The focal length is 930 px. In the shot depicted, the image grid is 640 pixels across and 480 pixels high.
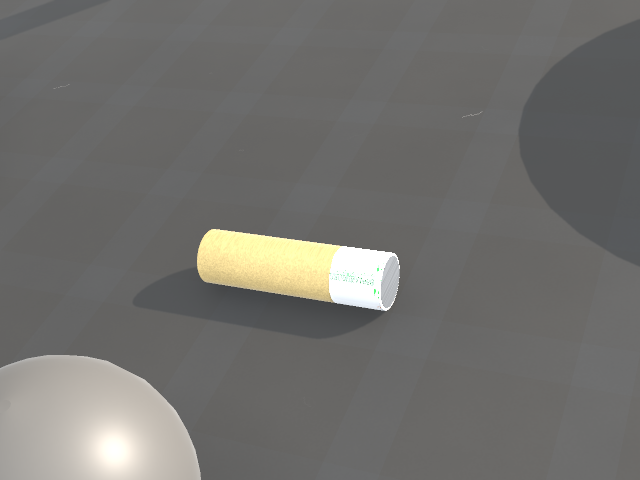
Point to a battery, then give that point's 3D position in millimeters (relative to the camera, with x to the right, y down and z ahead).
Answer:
(300, 268), at (-6, 9, 293)

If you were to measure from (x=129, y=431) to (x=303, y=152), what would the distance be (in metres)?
0.189

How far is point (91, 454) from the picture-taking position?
19.3 centimetres

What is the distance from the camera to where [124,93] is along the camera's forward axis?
17.05 inches

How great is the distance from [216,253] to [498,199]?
101 mm

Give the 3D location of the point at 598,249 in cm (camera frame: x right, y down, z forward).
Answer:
(8.9, 0.3, 29.8)

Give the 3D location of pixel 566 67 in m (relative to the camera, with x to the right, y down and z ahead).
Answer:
(0.102, -0.071, 0.383)

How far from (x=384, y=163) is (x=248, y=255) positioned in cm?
8.0

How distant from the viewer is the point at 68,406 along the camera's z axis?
0.650 ft

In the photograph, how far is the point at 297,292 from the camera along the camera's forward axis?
0.297m

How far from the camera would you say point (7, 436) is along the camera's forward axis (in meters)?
0.192

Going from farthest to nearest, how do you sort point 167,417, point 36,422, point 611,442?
1. point 611,442
2. point 167,417
3. point 36,422

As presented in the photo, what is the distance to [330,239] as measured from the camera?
32.6 centimetres

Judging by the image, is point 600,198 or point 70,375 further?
point 600,198

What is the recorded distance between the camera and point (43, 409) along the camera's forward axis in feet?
0.644

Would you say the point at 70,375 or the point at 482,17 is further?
the point at 482,17

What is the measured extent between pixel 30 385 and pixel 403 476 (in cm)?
10.1

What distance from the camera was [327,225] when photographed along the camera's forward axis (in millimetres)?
332
